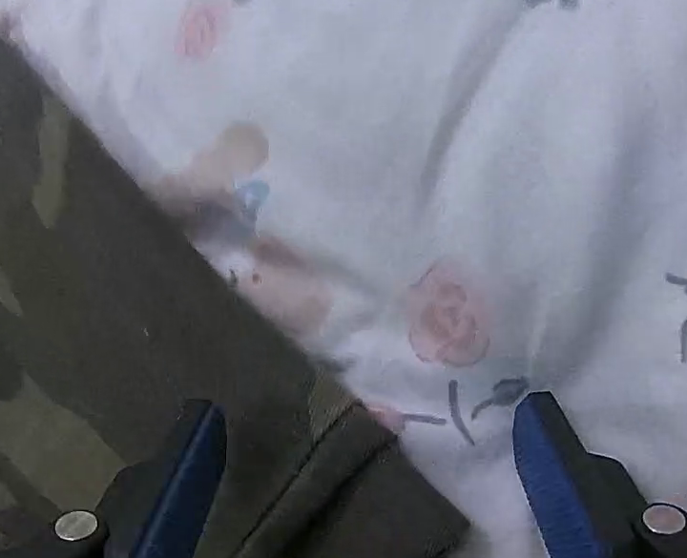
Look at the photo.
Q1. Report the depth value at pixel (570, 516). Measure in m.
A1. 0.079 meters

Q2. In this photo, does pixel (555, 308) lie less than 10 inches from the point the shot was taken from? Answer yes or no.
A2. yes

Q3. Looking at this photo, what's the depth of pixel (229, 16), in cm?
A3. 15.1 centimeters

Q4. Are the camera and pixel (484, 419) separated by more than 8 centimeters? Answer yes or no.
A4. yes

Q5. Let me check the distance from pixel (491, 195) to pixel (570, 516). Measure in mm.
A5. 62 millimeters

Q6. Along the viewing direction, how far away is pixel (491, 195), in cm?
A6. 11.2 centimeters

